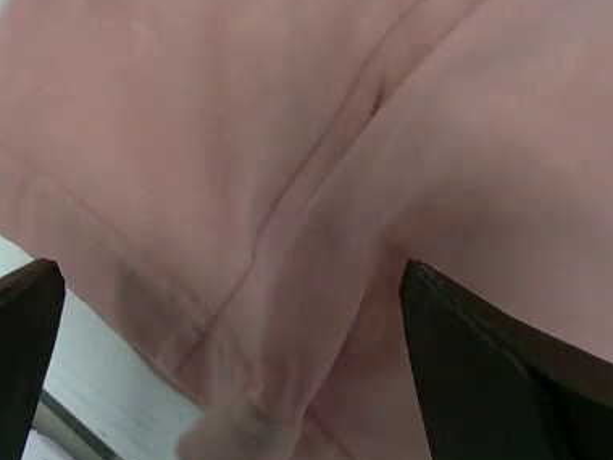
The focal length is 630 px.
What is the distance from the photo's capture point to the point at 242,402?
0.177m

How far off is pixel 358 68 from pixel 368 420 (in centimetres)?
9.7

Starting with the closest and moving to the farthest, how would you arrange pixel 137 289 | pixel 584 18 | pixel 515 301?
pixel 584 18
pixel 515 301
pixel 137 289

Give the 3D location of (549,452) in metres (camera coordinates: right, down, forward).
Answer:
(0.029, 0.027, 0.079)

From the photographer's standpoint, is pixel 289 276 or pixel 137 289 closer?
pixel 289 276

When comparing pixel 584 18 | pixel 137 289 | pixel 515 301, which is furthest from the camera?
pixel 137 289

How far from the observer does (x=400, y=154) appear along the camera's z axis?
0.160 m

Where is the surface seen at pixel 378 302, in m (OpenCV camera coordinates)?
(0.019, 0.019, 0.172)

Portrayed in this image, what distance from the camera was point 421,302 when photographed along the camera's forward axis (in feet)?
0.448

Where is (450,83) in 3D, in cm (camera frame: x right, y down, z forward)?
(3.4, -3.5, 15.3)

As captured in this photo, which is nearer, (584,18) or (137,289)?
(584,18)

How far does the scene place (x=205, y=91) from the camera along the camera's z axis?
16.7 centimetres

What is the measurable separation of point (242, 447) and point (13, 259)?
94 mm

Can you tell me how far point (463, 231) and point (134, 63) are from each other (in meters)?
0.098

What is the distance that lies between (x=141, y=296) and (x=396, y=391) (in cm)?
7.9

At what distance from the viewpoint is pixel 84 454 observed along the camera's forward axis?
211 mm

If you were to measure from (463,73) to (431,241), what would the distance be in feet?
0.138

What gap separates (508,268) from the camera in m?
0.162

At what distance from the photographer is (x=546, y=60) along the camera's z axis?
14.8cm

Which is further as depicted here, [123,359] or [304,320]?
[123,359]

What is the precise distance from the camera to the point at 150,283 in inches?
7.35

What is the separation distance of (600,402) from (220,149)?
4.70 inches

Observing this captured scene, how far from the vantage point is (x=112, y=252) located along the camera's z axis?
18.7cm
